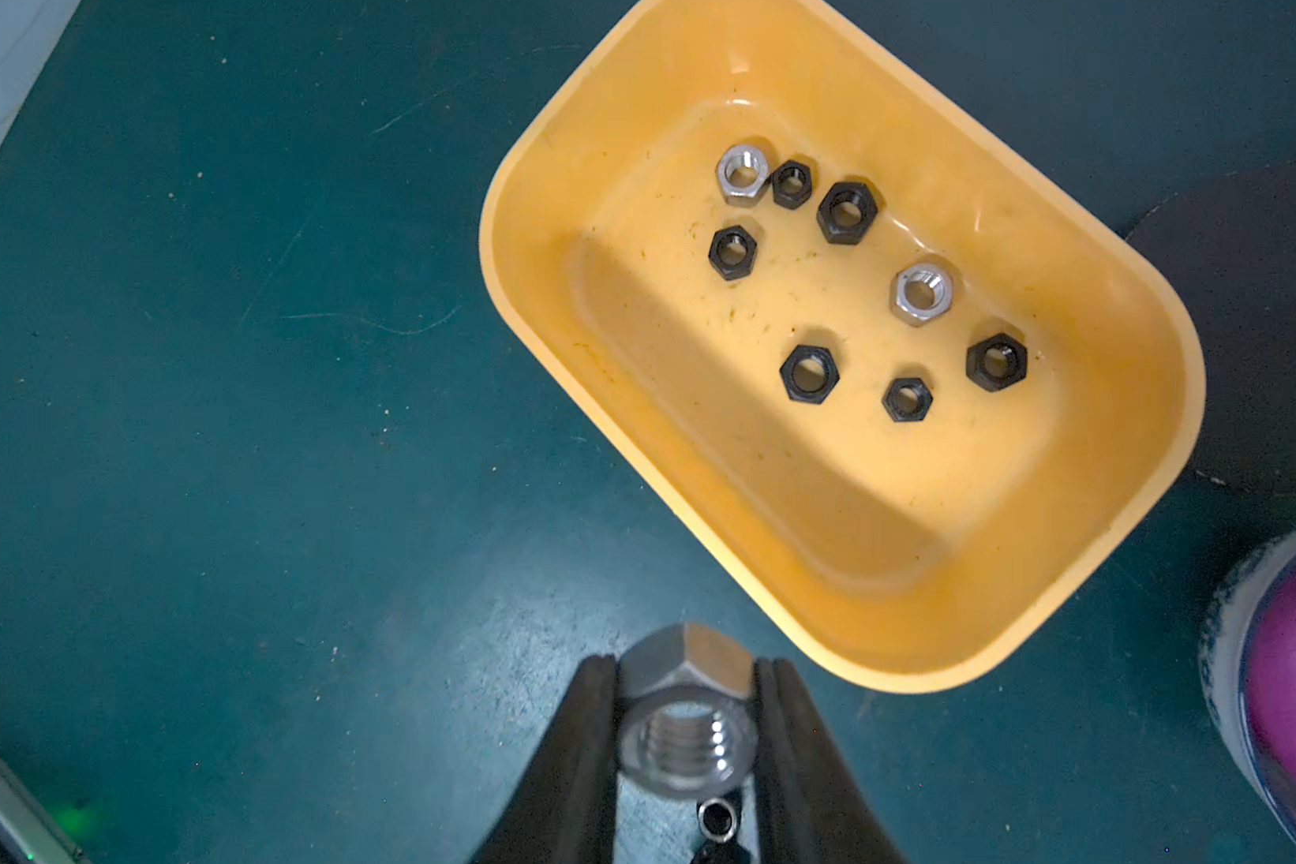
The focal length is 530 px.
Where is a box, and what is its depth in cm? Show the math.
Pixel: (1113, 320)
Edge pixels: (562, 87), (1097, 566)
Apparent size = √((1097 - 562)² + (566 - 87)²) = 718 px
Real size ≈ 24.3 cm
Distance from the camera = focal length · real size / apparent size = 530 · 24.3 / 718 = 17.9 cm
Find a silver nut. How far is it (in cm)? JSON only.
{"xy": [687, 734], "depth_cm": 8.7}
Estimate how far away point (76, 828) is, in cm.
29.0
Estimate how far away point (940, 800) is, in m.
0.23
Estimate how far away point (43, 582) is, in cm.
31.0
